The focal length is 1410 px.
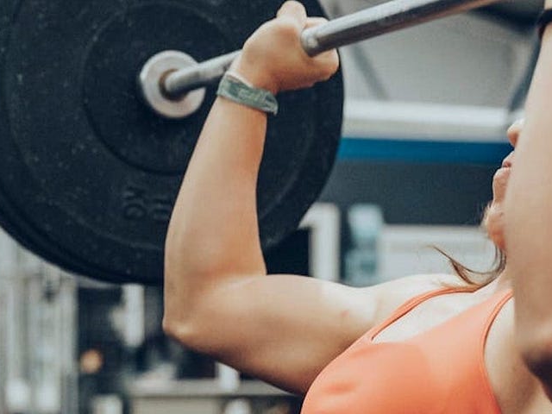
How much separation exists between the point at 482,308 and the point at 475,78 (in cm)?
694

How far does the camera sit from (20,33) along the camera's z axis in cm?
174

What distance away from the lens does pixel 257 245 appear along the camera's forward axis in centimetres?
170

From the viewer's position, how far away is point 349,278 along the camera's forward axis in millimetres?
6139

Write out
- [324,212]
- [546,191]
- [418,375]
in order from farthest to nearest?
[324,212], [418,375], [546,191]

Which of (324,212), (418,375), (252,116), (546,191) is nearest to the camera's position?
(546,191)

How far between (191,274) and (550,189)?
71cm

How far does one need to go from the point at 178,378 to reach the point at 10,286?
96 cm

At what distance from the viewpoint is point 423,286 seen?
1.69 m

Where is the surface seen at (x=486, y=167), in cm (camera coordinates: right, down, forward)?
(94, -18, 624)

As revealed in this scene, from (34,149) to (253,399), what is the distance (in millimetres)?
4594

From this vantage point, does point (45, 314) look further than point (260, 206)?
Yes

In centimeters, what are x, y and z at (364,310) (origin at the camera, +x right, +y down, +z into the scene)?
(11, 12, 168)

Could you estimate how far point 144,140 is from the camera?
6.01 feet

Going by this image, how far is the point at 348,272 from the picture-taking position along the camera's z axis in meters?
6.15

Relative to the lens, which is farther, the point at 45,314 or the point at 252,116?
the point at 45,314

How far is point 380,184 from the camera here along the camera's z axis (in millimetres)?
6229

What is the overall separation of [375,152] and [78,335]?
5.16ft

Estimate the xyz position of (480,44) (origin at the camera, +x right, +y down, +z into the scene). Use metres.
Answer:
(1.21, -0.96, 8.24)

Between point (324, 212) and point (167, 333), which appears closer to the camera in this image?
point (167, 333)

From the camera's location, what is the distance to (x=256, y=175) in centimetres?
169

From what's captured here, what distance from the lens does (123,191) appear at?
5.92 ft

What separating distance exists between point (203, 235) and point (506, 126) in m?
4.60
